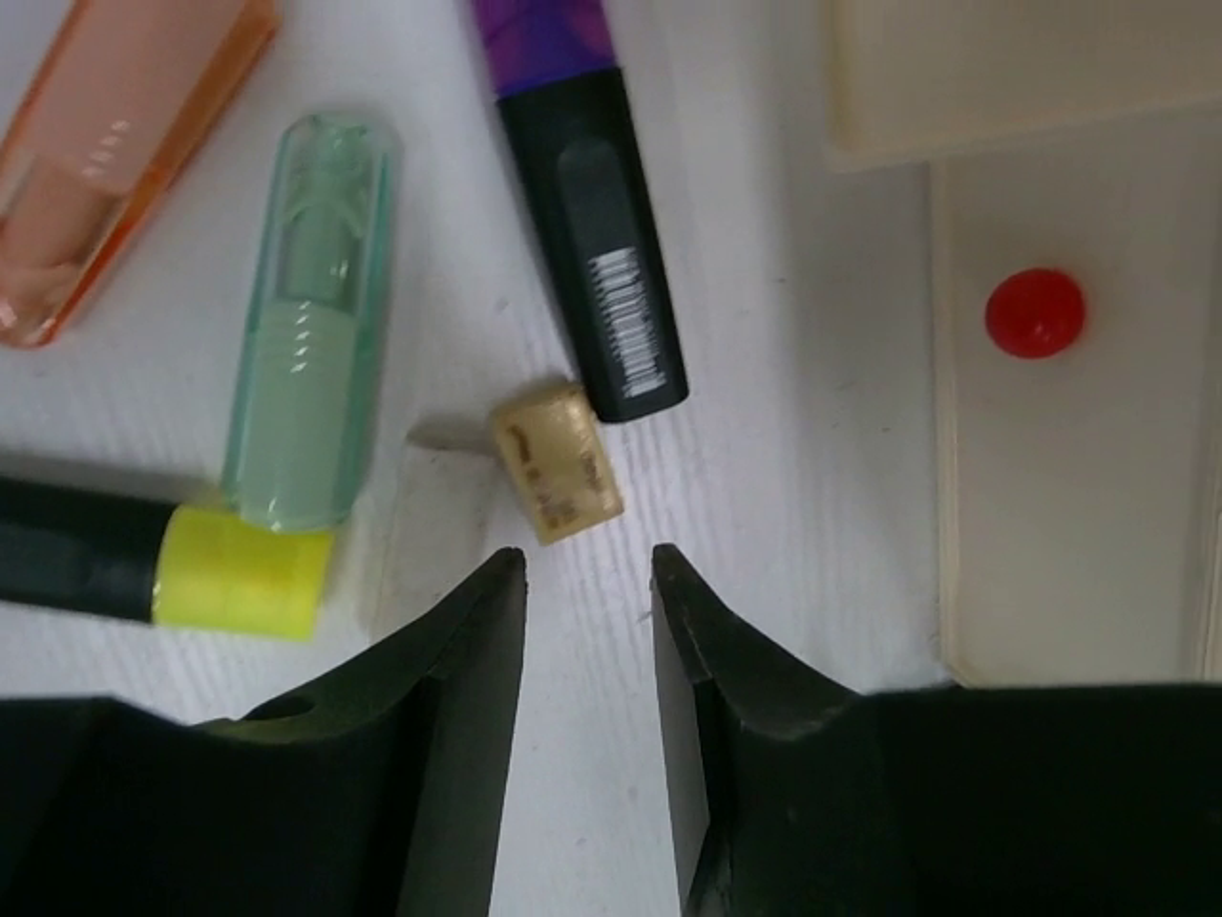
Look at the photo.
[request] If a zoomed-in crop is centered on the yellow cap at (231, 574) and I want it on the purple-capped black highlighter at (566, 115) instead, which way do I slide the crop, right or left?
[reply] Right.
[request] If the purple-capped black highlighter at (566, 115) slid steadily rightward across the picture while the orange highlighter at (138, 77) stayed put, would their side-to-side gap shrink at first?
[reply] No.
